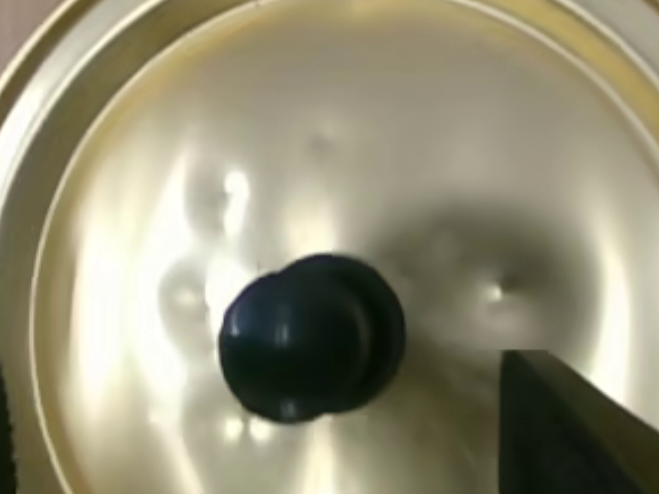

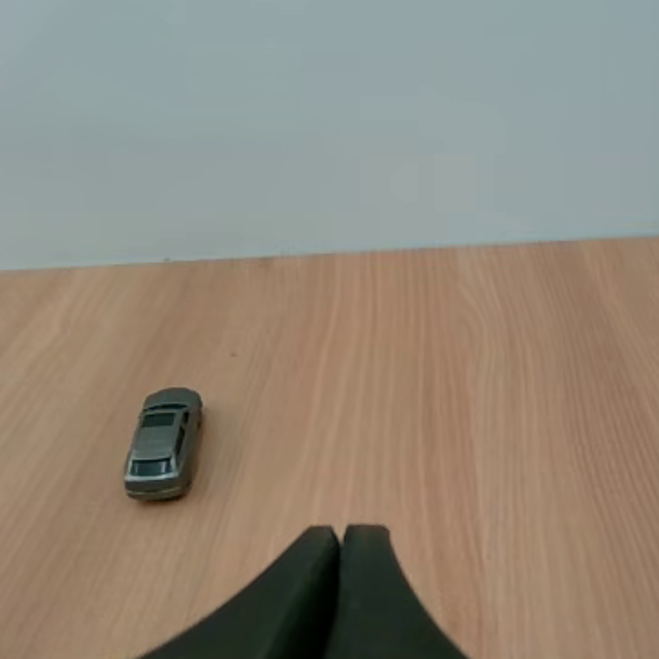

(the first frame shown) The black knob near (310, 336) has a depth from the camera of 134 millimeters.
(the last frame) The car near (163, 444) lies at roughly 303 millimeters from the camera.
